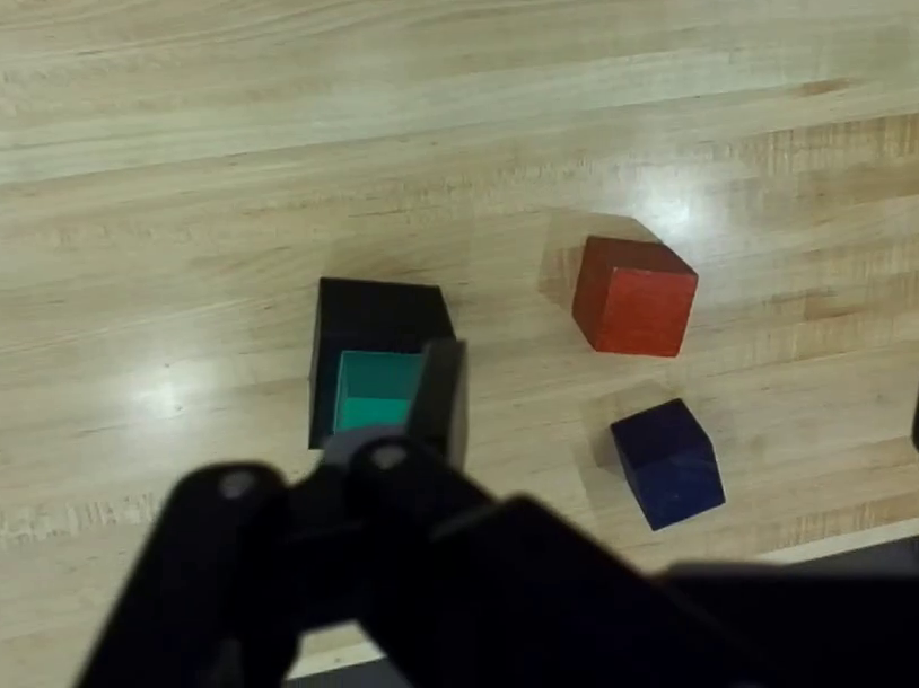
Prompt: For a person facing the camera, which one is on their left, the red cube seen at x=645, y=305 or the green cube seen at x=376, y=390?
Response: The red cube

Prompt: Swinging the camera left or right would put the red cube seen at x=645, y=305 closer to the centre of view. Which is it?
Response: Right

